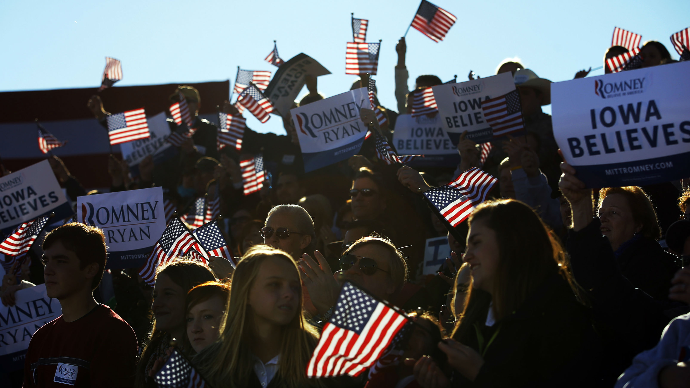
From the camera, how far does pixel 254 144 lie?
1034 centimetres

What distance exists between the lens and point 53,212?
7.78 meters

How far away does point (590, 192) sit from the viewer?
3.29 metres

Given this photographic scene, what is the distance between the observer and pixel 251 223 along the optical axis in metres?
6.82

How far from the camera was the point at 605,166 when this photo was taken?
3438 mm

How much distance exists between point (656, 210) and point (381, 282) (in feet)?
8.88

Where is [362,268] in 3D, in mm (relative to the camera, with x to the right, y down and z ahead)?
(121, 506, 4164)

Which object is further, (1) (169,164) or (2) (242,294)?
(1) (169,164)

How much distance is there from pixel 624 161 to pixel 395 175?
10.3 feet

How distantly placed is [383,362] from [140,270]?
4.04 m

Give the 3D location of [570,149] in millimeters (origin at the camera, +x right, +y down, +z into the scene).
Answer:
(1308, -258, 3545)

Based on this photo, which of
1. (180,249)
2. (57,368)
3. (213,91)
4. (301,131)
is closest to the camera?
(57,368)

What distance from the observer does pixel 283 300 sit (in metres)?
3.28

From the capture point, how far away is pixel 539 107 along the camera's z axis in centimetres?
704

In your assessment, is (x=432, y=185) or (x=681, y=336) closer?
(x=681, y=336)

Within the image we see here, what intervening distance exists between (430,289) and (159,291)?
1.98m

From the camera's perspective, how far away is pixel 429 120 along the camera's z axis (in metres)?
7.83

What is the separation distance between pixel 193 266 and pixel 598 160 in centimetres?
287

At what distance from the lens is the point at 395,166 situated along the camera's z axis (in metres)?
6.50

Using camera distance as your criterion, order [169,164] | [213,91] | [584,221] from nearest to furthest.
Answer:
[584,221], [169,164], [213,91]

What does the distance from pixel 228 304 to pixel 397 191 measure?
3165mm

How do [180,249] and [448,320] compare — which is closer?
[448,320]

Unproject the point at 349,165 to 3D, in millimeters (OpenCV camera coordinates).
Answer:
(60, -380, 8266)
